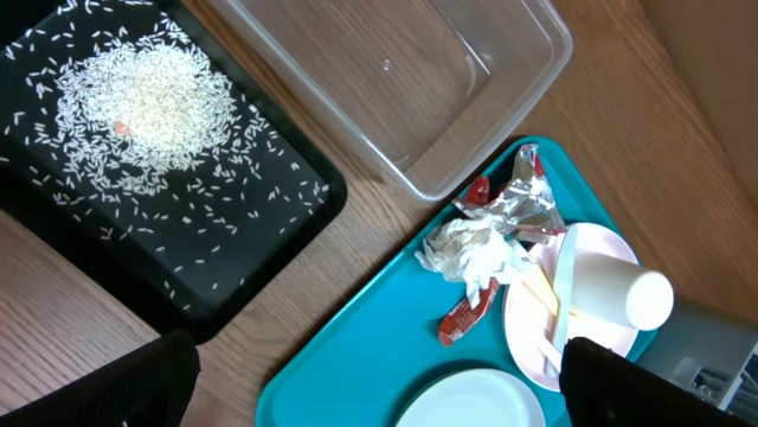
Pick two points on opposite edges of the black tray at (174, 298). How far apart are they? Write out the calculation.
Actual span: about 19.8 cm
Edge pixels: (40, 235), (227, 53)
Span in the image = sqrt((227 - 40)^2 + (235 - 53)^2) = 261 px
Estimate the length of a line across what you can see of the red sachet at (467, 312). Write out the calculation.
Actual span: about 8.3 cm
Edge pixels: (439, 341), (498, 282)
Span in the image = sqrt((498 - 439)^2 + (341 - 282)^2) = 83 px
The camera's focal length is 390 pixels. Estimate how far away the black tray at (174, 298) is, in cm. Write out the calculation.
Depth = focal length * actual span / span in the image = 390 * 19.8 / 261 = 29.6 cm
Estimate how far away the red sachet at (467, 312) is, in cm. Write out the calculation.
Depth = focal length * actual span / span in the image = 390 * 8.3 / 83 = 39.0 cm
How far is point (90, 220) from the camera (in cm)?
30.5
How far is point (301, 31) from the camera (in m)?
0.34
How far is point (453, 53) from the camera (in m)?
0.38
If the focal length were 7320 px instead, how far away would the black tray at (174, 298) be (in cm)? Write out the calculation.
Depth = focal length * actual span / span in the image = 7320 * 19.8 / 261 = 555.3 cm
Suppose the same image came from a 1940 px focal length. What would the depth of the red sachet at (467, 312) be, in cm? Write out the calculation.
Depth = focal length * actual span / span in the image = 1940 * 8.3 / 83 = 194.0 cm
